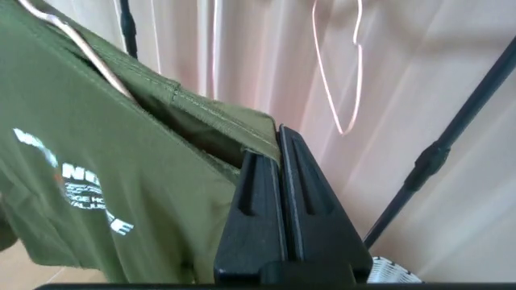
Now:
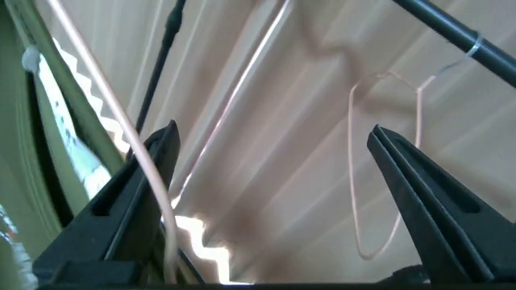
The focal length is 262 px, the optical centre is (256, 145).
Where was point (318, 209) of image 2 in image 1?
[332, 144]
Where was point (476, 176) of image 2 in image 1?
[465, 32]
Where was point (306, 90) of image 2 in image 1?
[265, 32]
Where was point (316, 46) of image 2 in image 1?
out of view
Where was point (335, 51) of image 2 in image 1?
out of view
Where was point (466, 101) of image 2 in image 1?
out of view
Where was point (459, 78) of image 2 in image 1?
out of view
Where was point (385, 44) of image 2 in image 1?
out of view
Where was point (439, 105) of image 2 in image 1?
out of view
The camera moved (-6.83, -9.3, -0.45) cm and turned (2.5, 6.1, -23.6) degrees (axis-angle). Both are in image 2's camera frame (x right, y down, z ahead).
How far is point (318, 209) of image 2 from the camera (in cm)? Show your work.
Same point in image 1: (332, 144)
Lens distortion: small
Without the rotation = (332, 144) rotated by (-2.5, -6.1, 23.6) degrees = (295, 179)
Shift in y = 179 - 209 = -30 px
Pixels from centre = 179 - 145 = 34 px
Depth = (focal length * move down - pixels from centre * move ahead) / shift = (262 * (-9.3) - 34 * (-0.45)) / (-30) = (-2436.6 - (-15.3)) / (-30) = -2421.3 / (-30) = 80.7 cm
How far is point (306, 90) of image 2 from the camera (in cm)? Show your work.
Same point in image 1: (265, 32)
Lens distortion: small
Without the rotation = (265, 32) rotated by (-2.5, -6.1, 23.6) degrees = (279, 53)
Shift in y = 53 - 90 = -37 px
Pixels from centre = 53 - 145 = -92 px
Depth = (focal length * move down - pixels from centre * move ahead) / shift = (262 * (-9.3) - (-92) * (-0.45)) / (-37) = (-2436.6 - 41.4) / (-37) = -2478 / (-37) = 67.0 cm
